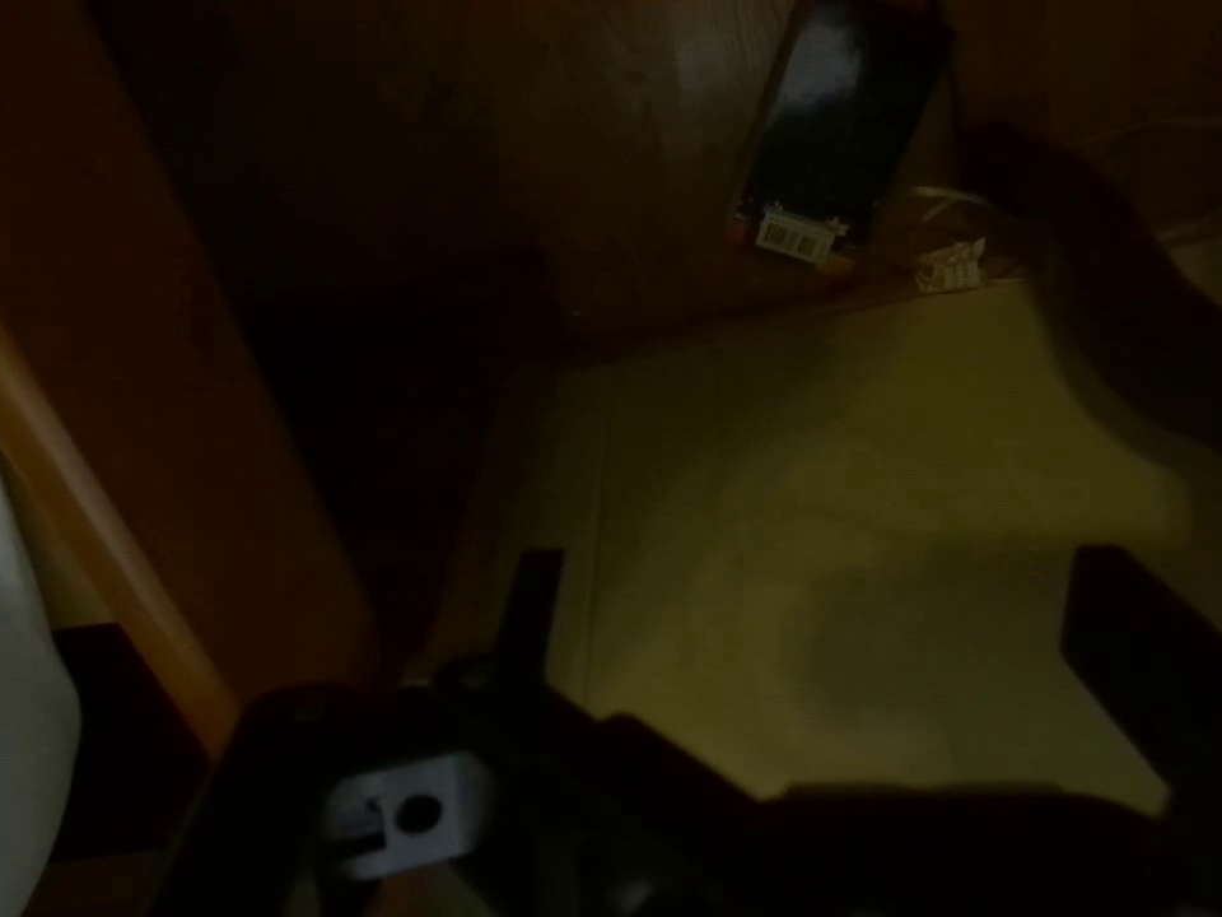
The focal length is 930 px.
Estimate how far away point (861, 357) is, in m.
0.70
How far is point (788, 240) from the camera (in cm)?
74.9
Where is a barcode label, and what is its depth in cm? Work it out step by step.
Position in the image: (791, 237)
Endpoints: (760, 227), (830, 248)
Apparent size = sqrt((830 - 760)**2 + (248 - 227)**2) = 73 px
Real size ~ 5.9 cm
Distance from the camera = focal length * real size / apparent size = 930 * 5.9 / 73 = 75.2 cm
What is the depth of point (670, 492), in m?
0.61
